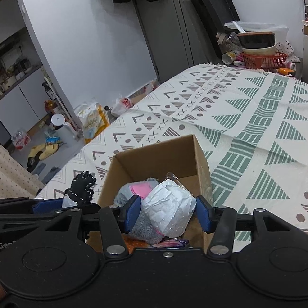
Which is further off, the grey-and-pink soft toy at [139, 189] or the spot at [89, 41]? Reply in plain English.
The spot at [89, 41] sits farther back.
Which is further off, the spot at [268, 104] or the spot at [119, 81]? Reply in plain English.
The spot at [119, 81] sits farther back.
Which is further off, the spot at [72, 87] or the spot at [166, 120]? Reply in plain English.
The spot at [72, 87] sits farther back.
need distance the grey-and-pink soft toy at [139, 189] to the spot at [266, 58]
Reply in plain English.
66.5 cm or so.
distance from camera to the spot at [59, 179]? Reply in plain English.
The camera is 46.8 cm from the spot at [59, 179].
